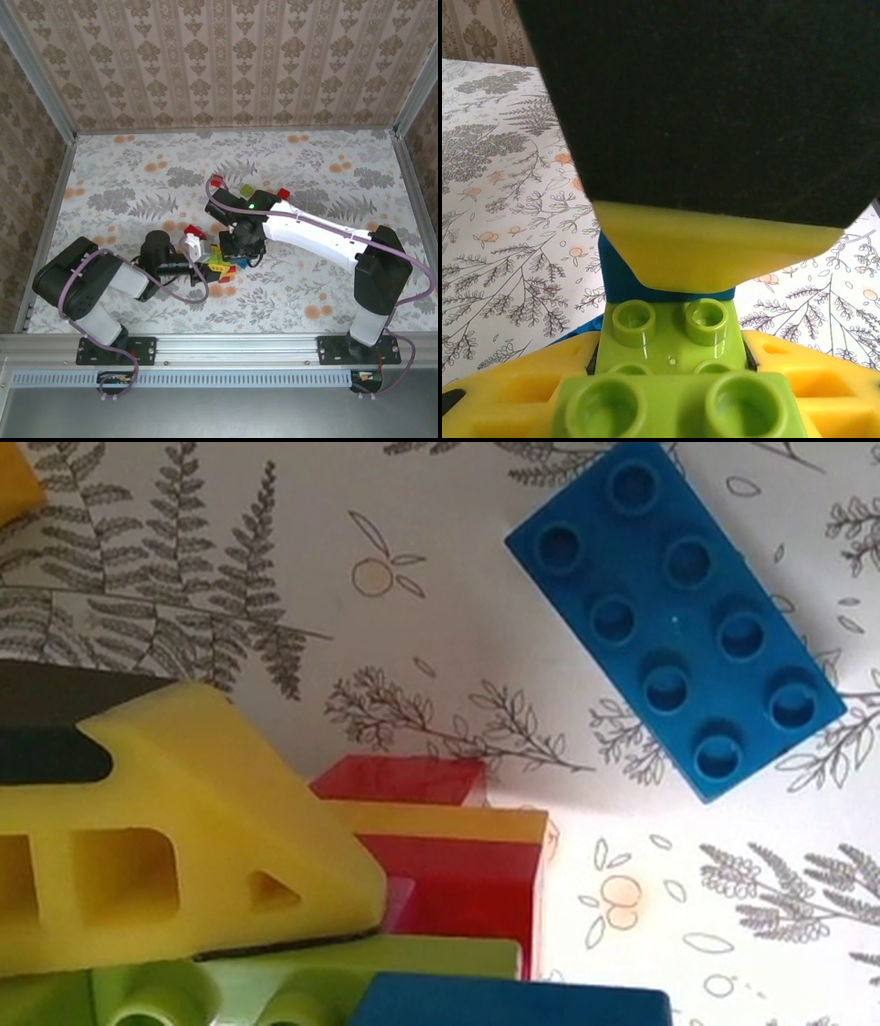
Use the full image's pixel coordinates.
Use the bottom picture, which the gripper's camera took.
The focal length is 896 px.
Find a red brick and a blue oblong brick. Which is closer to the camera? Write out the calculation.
Red brick: pixel (433, 851), depth ≈ 13.4 cm
Blue oblong brick: pixel (672, 611), depth ≈ 16.1 cm
Comparison: 13.4 < 16.1
Closer: red brick
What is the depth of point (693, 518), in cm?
15.6
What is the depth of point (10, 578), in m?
0.200
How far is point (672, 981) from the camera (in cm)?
20.7
